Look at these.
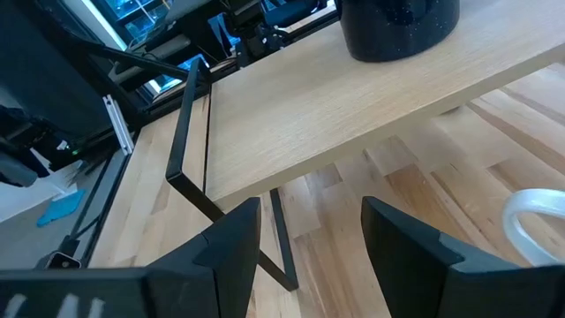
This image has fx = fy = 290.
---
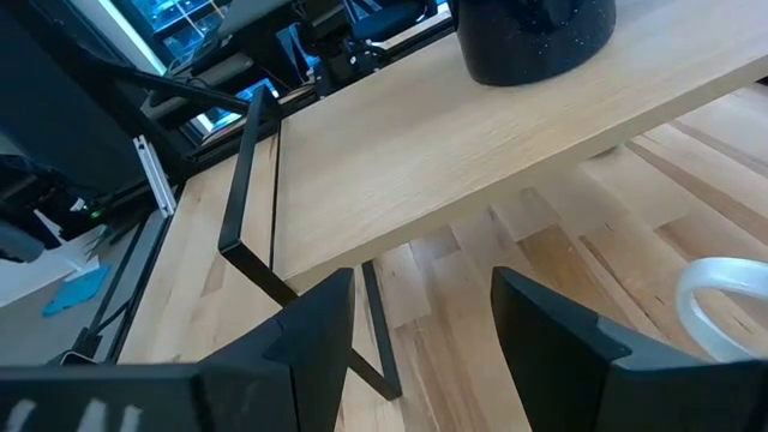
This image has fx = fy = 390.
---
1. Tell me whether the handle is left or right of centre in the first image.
Right
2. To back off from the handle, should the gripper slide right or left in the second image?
Left
